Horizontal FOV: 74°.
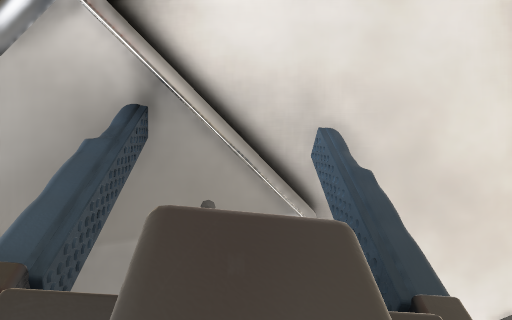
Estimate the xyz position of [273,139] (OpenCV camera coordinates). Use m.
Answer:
(0.010, -0.011, 0.191)

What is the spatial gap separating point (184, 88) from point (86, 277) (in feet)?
0.524

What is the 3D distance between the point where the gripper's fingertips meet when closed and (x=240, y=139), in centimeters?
1.4

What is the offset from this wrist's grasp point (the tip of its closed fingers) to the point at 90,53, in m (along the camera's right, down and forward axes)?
(-0.067, -0.036, -0.007)

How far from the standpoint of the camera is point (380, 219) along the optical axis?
0.108 metres

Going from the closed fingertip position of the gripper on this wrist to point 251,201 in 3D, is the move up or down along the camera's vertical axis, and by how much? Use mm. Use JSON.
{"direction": "down", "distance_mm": 39}

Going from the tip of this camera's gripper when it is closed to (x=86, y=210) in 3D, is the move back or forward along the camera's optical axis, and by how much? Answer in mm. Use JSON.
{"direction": "back", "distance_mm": 73}

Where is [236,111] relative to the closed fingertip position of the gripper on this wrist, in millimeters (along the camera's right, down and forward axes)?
(1, -12, 14)

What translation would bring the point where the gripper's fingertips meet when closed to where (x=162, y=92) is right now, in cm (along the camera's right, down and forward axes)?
(-3.6, -2.0, 0.4)

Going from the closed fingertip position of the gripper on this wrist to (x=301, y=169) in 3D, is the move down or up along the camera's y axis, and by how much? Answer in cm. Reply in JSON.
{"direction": "down", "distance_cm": 1.9}

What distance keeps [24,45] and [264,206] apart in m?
0.148

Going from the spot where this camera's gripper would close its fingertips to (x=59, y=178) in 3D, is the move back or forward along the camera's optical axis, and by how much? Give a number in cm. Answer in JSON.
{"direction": "back", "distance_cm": 6.6}

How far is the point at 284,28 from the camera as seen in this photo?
0.162m

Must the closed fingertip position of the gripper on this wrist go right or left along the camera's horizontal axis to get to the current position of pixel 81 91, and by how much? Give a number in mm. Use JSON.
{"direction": "left", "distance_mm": 75}

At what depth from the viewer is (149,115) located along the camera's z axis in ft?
0.582

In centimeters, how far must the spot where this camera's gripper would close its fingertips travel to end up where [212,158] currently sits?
3.1

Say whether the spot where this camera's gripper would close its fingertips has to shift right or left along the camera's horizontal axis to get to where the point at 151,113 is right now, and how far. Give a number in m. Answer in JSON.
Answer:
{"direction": "left", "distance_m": 0.043}

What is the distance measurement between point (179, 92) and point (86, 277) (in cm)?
16.0

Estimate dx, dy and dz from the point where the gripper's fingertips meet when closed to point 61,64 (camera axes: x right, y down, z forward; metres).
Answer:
(-0.081, -0.032, -0.005)

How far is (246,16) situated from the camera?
6.23 inches
